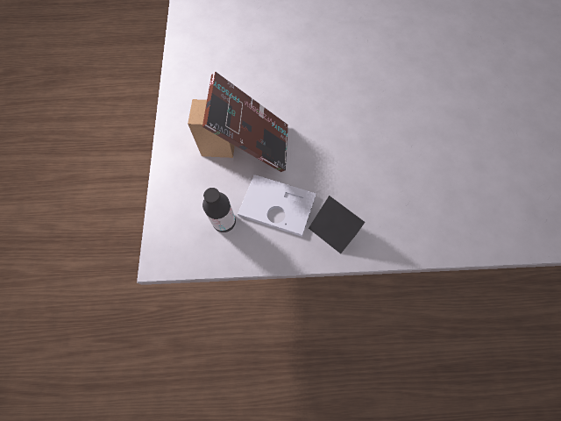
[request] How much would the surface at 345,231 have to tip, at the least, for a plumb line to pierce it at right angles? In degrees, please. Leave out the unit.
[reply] 54
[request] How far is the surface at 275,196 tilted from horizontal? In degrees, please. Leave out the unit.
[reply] 0
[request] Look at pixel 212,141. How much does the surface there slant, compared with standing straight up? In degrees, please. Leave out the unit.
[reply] 0
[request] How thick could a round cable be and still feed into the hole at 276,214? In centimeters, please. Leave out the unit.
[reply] 4
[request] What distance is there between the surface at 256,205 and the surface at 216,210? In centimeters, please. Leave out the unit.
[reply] 13
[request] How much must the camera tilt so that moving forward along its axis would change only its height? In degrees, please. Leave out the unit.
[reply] 22
